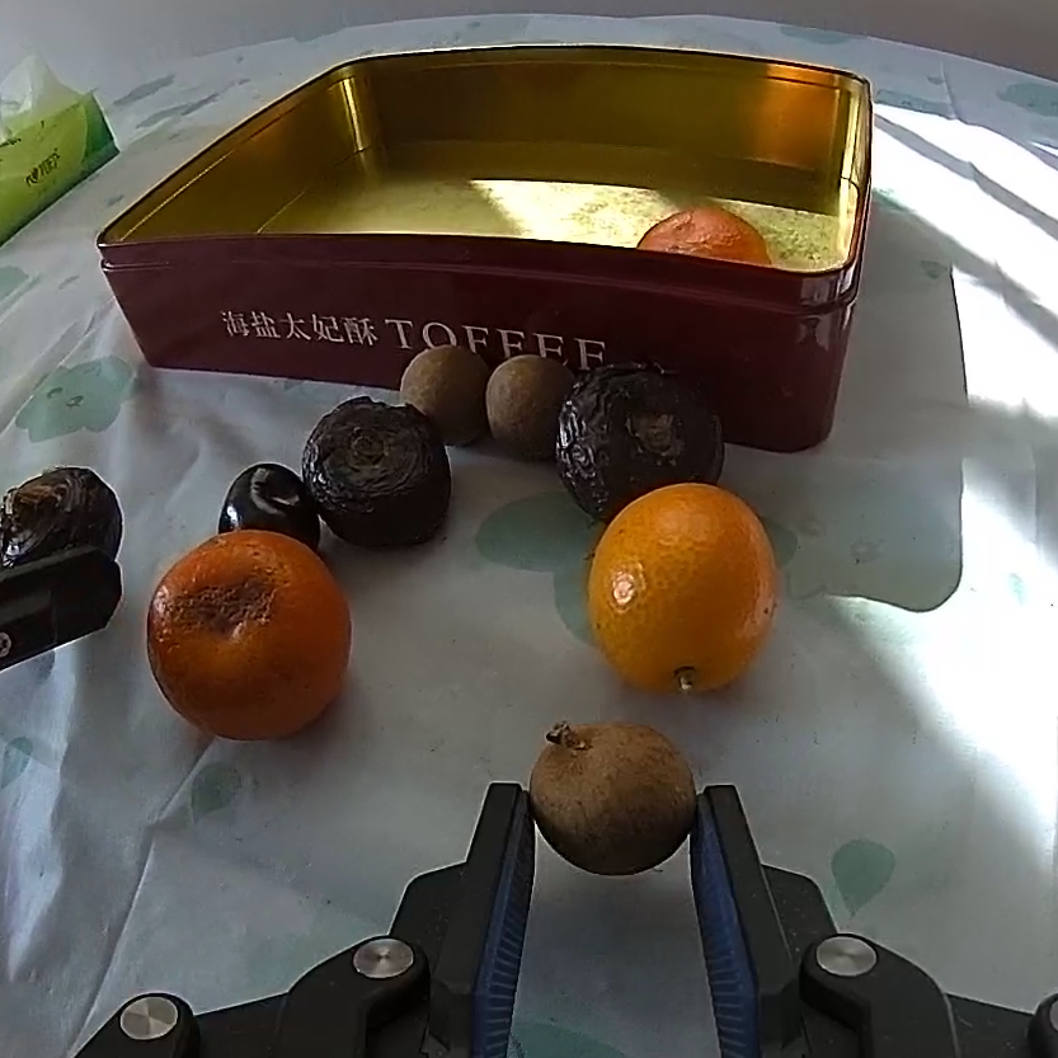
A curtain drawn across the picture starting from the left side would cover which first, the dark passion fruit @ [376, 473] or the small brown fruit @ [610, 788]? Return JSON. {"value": "the dark passion fruit"}
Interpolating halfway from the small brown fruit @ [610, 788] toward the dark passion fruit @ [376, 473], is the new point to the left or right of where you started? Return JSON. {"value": "left"}
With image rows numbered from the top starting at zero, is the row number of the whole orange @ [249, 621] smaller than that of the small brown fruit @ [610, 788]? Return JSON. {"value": "yes"}
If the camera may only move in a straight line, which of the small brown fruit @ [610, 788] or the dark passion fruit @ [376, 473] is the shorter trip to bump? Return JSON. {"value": "the small brown fruit"}
